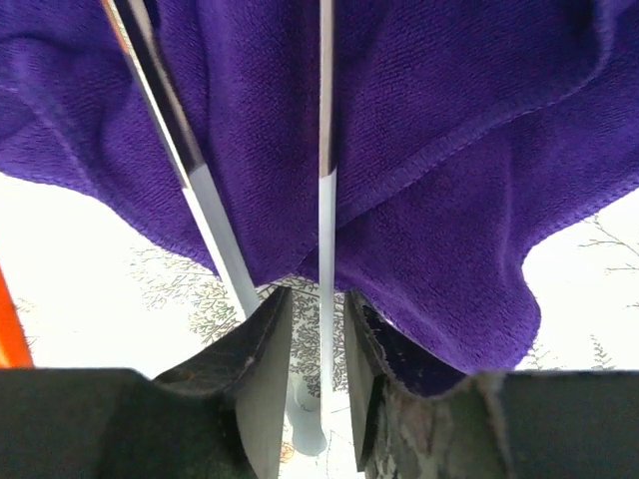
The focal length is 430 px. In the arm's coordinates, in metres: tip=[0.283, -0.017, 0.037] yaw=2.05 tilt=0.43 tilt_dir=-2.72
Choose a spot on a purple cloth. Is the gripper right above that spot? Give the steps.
Purple cloth: pixel (525, 105)
Spot straight below the gripper: (316, 269)
Gap right in the picture ≈ 0.061 m
Gap up in the picture ≈ 0.063 m
Picture right, in the arm's axes = (cos(yaw), sin(yaw)) = (cos(2.05), sin(2.05)) = (-0.461, 0.887)
Picture up, in the arm's axes = (-sin(yaw), cos(yaw)) = (-0.887, -0.461)
Move = gap right × picture right + gap up × picture up = 0.061 × (-0.461, 0.887) + 0.063 × (-0.887, -0.461) = (-0.084, 0.025) m
Target = tip + move = (0.283, -0.017) + (-0.084, 0.025) = (0.199, 0.008) m
Distance to move = √((-0.084)² + 0.025²) = 0.088 m
Lined up (within 0.02 m)? 0.088 ≥ 0.02, so no
